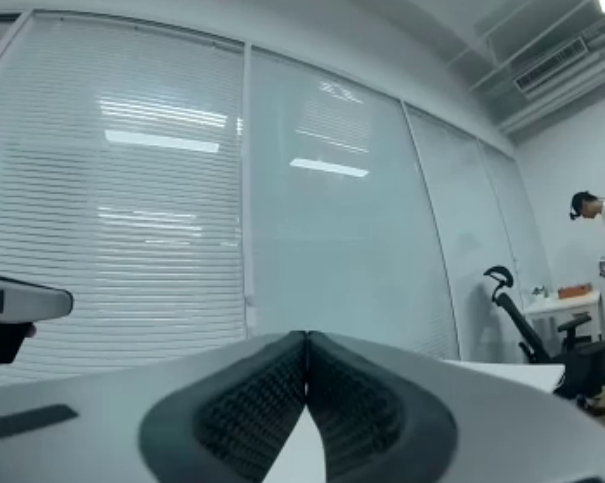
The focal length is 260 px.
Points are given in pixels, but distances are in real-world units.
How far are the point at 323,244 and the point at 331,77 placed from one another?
96.8 centimetres

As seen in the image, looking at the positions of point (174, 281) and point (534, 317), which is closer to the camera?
point (174, 281)

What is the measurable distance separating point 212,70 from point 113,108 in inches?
17.59

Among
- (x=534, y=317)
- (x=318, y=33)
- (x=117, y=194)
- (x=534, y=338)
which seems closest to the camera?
(x=117, y=194)

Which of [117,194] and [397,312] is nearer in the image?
[117,194]

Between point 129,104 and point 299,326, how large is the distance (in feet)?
3.295

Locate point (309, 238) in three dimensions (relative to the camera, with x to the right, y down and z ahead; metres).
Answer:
(0.026, -0.012, 1.000)

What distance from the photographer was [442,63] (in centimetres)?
216.6

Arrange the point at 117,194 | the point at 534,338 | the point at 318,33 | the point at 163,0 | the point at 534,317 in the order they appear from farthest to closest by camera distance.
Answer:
the point at 534,317 > the point at 318,33 > the point at 534,338 > the point at 163,0 > the point at 117,194

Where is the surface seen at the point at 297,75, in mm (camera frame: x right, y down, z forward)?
(-34, -838, 1160)

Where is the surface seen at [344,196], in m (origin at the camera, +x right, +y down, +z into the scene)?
(0.182, -0.195, 1.121)

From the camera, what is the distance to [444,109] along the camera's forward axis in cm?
182.1

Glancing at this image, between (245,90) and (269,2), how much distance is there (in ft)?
2.690

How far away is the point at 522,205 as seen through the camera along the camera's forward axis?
2250 mm

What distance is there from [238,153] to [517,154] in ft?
11.349

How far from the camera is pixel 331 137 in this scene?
3.830 feet

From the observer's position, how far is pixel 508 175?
223.3 centimetres

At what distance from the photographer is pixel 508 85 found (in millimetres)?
2291

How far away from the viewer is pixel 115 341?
2.163ft

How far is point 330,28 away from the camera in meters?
1.387

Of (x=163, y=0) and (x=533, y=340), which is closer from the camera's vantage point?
(x=163, y=0)

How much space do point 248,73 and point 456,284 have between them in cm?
155.3

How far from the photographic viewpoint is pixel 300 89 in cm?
115.2
